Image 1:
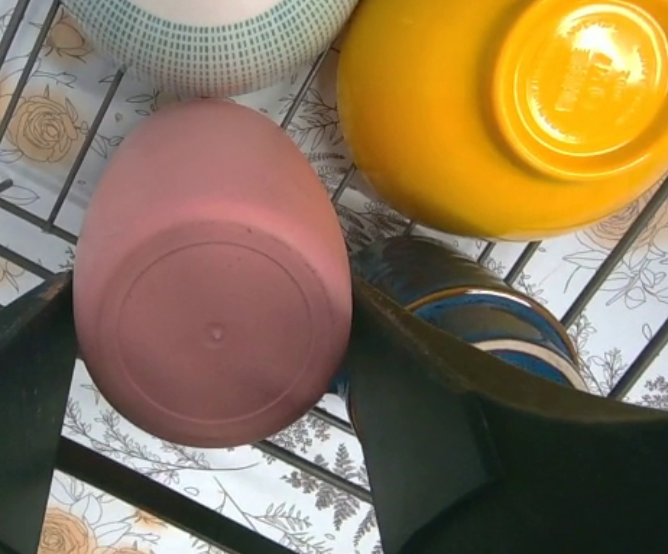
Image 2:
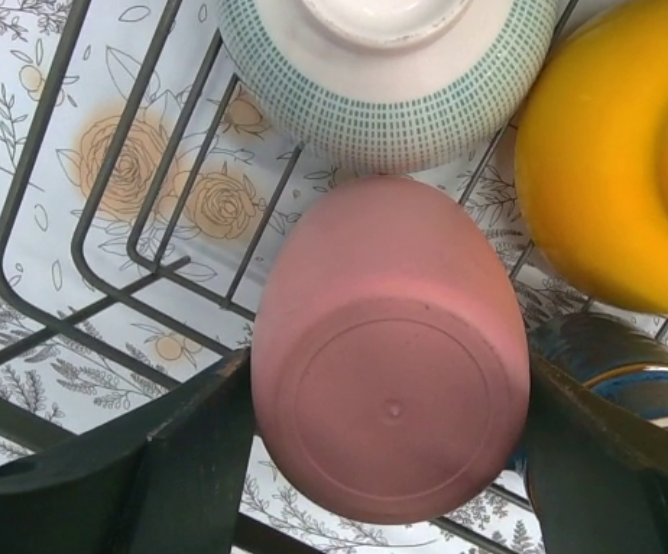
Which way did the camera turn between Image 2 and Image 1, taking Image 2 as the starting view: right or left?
Right.
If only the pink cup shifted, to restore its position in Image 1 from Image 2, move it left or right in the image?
Left.
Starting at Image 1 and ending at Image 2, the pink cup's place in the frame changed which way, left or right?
Right.
